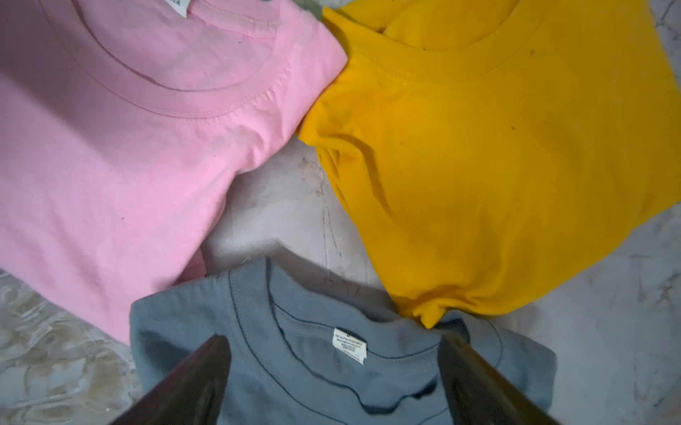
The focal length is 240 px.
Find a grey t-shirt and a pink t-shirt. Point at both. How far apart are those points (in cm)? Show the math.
Grey t-shirt: pixel (294, 381), depth ≈ 18.1 cm
Pink t-shirt: pixel (150, 102), depth ≈ 16.0 cm
Offset in the image plane ≈ 21.0 cm
Depth offset = 18.1 - 16.0 = 2.1 cm
Total distance = sqrt(offset in the image plane^2 + depth offset^2) = sqrt(21.0^2 + 2.1^2) = 21.1 cm
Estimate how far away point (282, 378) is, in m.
0.179
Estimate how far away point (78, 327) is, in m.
0.188
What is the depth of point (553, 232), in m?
0.175
